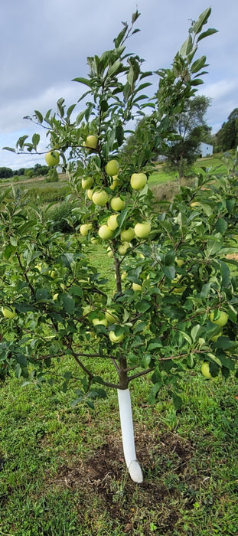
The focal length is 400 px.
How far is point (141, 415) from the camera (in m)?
3.007
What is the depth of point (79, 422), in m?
3.026
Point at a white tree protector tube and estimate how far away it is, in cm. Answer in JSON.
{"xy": [128, 435], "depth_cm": 237.5}
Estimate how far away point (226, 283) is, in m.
1.567
